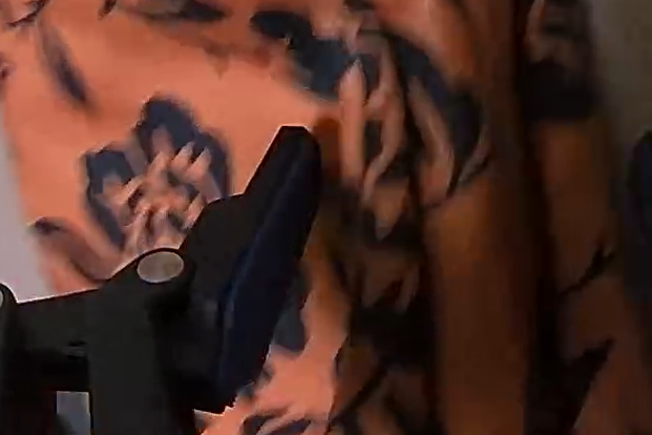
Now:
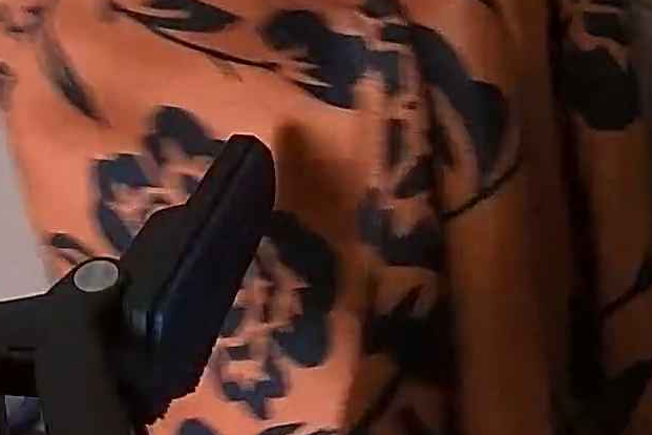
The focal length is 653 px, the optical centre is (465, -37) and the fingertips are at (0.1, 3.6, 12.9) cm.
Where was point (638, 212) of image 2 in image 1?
[593, 203]
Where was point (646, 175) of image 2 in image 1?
[601, 167]
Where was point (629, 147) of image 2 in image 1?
[585, 140]
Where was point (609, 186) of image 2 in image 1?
[564, 178]
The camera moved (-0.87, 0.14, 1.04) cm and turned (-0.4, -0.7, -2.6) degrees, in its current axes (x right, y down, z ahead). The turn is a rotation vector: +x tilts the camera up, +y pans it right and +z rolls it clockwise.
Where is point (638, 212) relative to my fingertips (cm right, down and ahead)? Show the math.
Same point in image 1: (593, 203)
Lens distortion: too large to triangulate
Depth ≈ 11.4 cm
Right of the camera ≈ 3.3 cm
Down from the camera ≈ 4.7 cm
Offset = (right, down, depth) − fingertips = (3.3, 4.7, 11.4) − (0.1, 3.6, 12.9) = (3.2, 1.1, -1.5) cm
If I closed now, would that point be between the fingertips? maybe
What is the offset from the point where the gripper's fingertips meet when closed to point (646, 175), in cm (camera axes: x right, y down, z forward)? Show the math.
Same point in image 1: (601, 167)
Lens distortion: too large to triangulate
Depth ≈ 11.9 cm
Right of the camera ≈ 3.5 cm
Down from the camera ≈ 4.1 cm
Offset = (right, down, depth) − fingertips = (3.5, 4.1, 11.9) − (0.1, 3.6, 12.9) = (3.4, 0.5, -1.0) cm
If I closed now, would that point be between the fingertips? maybe
